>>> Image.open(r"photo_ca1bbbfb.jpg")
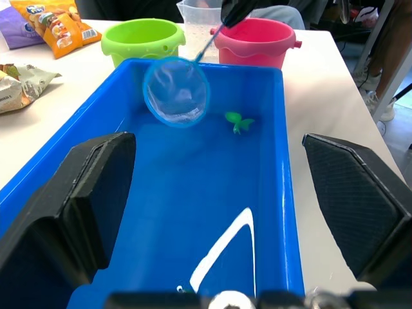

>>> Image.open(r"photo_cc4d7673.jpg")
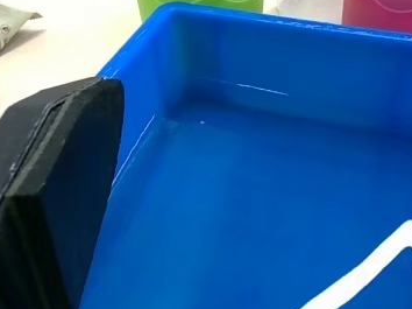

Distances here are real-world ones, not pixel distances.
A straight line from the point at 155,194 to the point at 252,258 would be 6.7 cm long.
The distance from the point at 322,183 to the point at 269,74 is 7.8 cm.
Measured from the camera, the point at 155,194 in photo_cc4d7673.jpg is 25.5 cm away.
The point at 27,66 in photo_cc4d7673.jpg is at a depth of 38.6 cm.
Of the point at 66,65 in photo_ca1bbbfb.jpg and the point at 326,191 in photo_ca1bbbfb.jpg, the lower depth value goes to the point at 326,191 in photo_ca1bbbfb.jpg.
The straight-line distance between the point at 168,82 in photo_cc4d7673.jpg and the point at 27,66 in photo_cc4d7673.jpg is 15.6 cm.
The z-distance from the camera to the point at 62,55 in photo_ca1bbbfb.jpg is 50.9 cm.
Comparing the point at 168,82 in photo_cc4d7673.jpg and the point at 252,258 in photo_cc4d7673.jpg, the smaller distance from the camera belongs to the point at 252,258 in photo_cc4d7673.jpg.
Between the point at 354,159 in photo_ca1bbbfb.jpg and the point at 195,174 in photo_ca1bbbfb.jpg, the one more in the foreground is the point at 354,159 in photo_ca1bbbfb.jpg.
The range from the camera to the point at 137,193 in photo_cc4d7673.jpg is 25.7 cm.
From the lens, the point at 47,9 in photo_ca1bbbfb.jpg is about 49.8 cm away.
